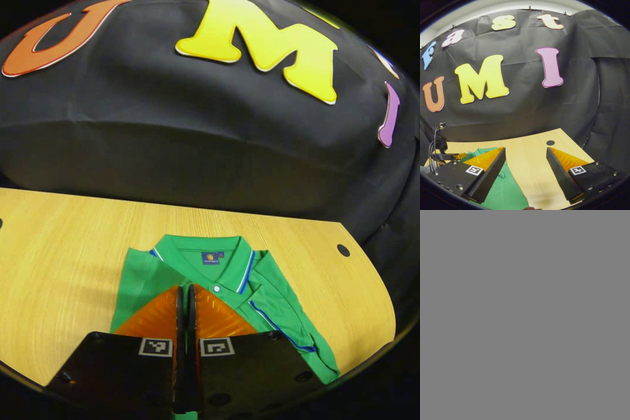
What depth does the camera see the green polo shirt at (188,268) at?
A. 248 millimeters
B. 410 millimeters
C. 678 millimeters
A
What's the range from the camera to the spot at pixel (94,212)?
A. 149 millimeters
B. 296 millimeters
C. 590 millimeters
D. 75 millimeters
B
Please report the distance between the lens and the spot at pixel (302,246).
A. 118 millimeters
B. 371 millimeters
C. 209 millimeters
B
